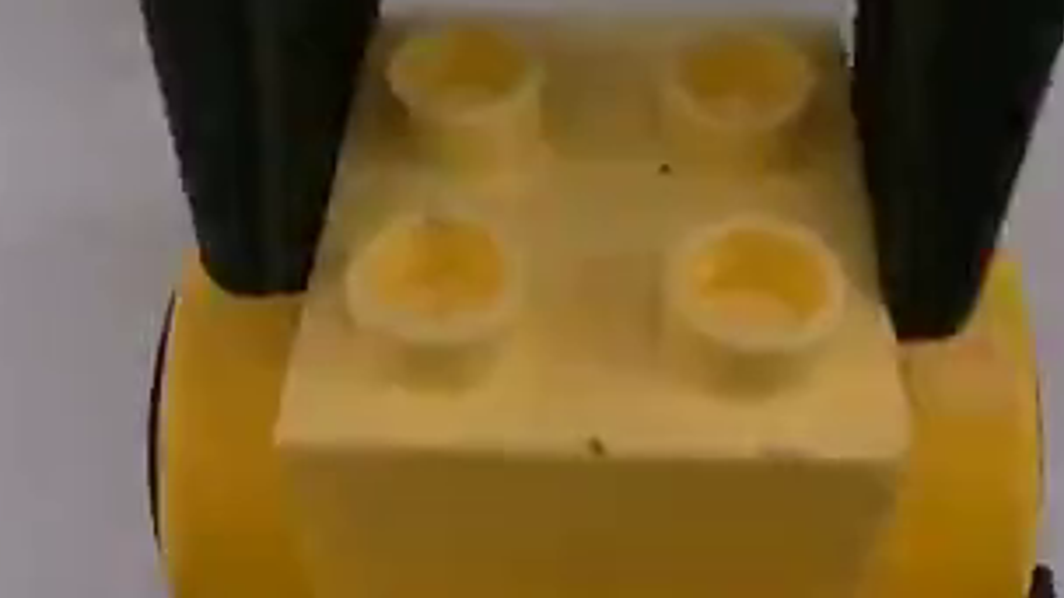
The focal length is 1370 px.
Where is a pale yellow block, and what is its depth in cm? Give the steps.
Position in the image: (596, 494)
Endpoints: (300, 328), (895, 335)
Apparent span = sqrt((895 - 300)^2 + (335 - 328)^2) = 595 px
Actual span ≈ 3.1 cm
Depth = focal length * actual span / apparent span = 1370 * 3.1 / 595 = 7.1 cm
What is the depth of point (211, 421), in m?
0.083
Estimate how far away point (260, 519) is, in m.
0.082
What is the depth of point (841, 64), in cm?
8.6
